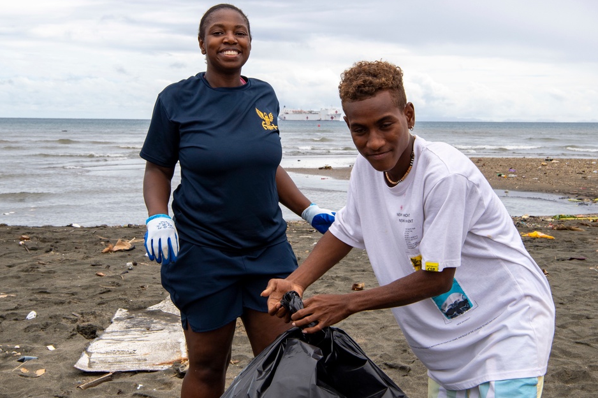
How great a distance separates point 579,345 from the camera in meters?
3.84

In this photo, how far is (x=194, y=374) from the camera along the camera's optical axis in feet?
7.66

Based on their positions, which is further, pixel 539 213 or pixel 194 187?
pixel 539 213

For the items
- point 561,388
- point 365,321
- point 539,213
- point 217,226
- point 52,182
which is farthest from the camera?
point 52,182

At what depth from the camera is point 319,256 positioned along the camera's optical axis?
205 centimetres

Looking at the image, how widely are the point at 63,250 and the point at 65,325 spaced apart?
259 cm

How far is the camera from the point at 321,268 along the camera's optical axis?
2.04 m

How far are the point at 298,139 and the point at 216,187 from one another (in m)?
33.9

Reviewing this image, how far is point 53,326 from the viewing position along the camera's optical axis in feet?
13.9

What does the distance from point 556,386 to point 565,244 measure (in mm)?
3833

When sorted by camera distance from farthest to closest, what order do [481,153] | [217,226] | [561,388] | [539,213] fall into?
[481,153] > [539,213] > [561,388] > [217,226]

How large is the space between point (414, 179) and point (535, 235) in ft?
20.0

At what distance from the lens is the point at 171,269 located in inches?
90.8

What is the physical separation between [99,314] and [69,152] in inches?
786

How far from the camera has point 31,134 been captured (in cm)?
3742

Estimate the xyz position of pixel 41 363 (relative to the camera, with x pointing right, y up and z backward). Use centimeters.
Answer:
(-154, -99, -361)

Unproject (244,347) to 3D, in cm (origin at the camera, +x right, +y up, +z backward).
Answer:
(-36, -99, -399)

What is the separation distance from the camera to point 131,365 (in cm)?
355

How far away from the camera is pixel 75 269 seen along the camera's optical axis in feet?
19.3

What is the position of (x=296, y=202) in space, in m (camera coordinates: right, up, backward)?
(-0.01, -0.01, -2.67)

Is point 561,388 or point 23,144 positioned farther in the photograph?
point 23,144

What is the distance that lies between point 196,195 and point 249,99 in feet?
1.44

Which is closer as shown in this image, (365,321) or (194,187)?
(194,187)
